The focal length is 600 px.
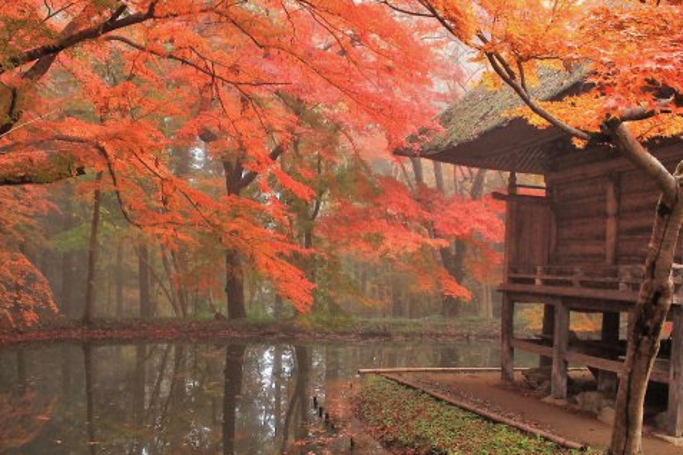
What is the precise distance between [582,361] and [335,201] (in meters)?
10.9

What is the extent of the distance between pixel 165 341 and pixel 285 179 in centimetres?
1380

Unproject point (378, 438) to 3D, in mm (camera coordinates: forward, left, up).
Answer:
(10623, -661, -3763)

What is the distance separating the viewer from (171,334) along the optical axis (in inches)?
896

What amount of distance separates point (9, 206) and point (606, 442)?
741 inches

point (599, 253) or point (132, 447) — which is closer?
point (132, 447)

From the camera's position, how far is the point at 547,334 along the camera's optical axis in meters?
14.8

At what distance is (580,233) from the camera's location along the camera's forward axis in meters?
13.0

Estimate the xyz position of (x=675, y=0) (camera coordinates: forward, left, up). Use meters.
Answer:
(6.81, -3.59, 2.44)

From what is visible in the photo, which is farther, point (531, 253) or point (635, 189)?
point (531, 253)

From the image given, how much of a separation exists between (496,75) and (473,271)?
16.2 m

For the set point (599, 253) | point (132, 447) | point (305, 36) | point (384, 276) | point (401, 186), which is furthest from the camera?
point (384, 276)

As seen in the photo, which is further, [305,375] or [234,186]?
[234,186]

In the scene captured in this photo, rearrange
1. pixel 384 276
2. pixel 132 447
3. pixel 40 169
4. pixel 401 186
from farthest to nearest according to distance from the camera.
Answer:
pixel 384 276 → pixel 401 186 → pixel 132 447 → pixel 40 169

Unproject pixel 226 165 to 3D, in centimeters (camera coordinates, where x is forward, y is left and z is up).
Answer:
(2347, 446, 241)

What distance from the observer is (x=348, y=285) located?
21.4 metres

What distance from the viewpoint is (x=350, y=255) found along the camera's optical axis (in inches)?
1346

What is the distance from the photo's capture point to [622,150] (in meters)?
6.86

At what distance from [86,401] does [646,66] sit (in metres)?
12.4

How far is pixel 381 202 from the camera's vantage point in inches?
756

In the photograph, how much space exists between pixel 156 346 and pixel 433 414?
44.8ft

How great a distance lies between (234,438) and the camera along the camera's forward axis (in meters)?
10.7

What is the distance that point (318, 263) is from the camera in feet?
69.8
